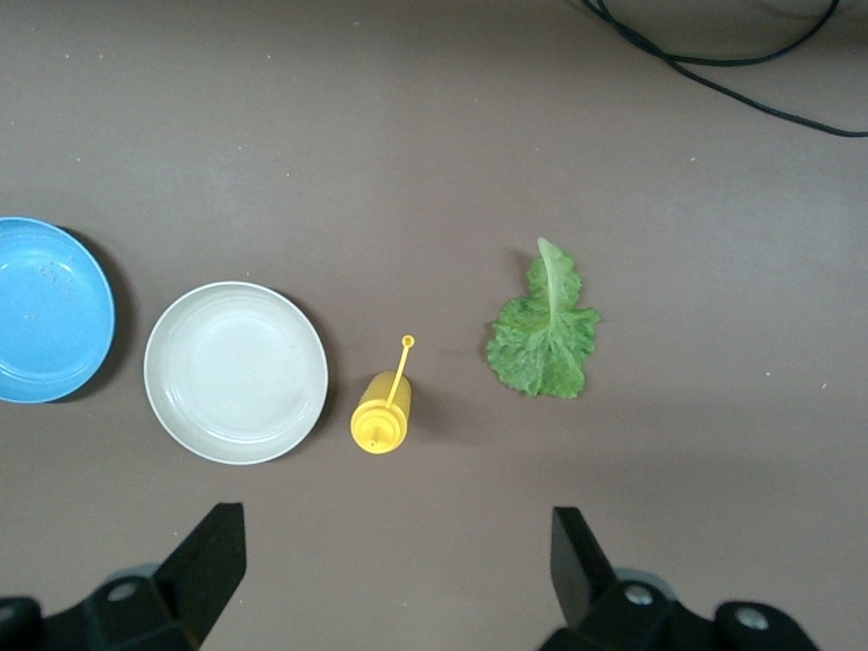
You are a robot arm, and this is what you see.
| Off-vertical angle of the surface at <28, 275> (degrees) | 89 |
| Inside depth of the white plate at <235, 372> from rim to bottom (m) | 0.021 |
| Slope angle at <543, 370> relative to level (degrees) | 7 |
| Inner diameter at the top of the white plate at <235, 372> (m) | 0.185 |
